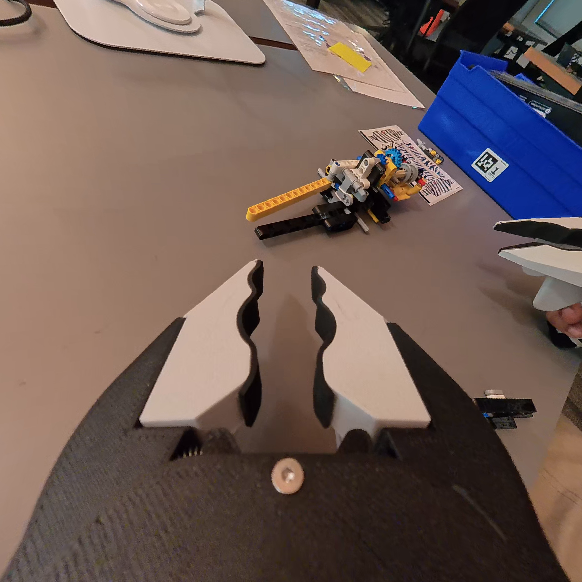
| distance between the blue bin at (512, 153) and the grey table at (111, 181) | 0.489 meters |
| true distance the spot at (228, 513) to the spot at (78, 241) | 0.182 meters |
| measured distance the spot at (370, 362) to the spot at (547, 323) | 0.344 meters |
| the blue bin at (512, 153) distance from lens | 0.376 meters |
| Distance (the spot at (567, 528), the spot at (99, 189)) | 0.449 meters |
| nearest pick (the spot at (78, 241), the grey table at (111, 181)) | The spot at (78, 241) |
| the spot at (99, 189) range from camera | 0.188 meters |
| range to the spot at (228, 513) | 0.045 meters |
